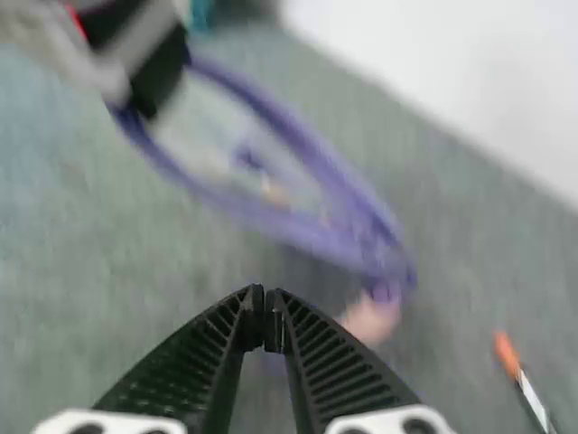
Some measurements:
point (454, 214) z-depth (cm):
37.0
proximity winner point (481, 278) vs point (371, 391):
point (371, 391)
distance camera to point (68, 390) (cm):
24.1
